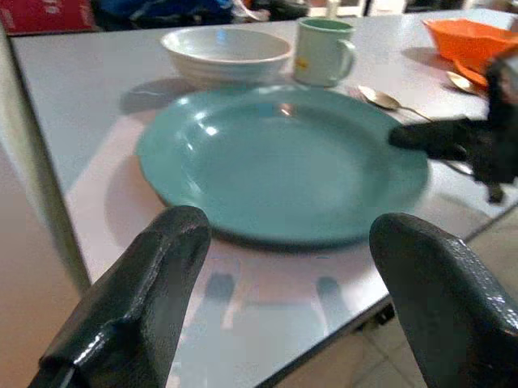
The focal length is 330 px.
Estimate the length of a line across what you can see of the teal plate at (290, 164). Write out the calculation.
Actual span ≈ 22.3 cm
Opposite edges: (139, 157), (427, 171)
Span in pixels = √((427 - 139)² + (171 - 157)²) = 288 px
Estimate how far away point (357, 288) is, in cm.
20.4
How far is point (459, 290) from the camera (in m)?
0.063
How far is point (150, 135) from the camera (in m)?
0.275
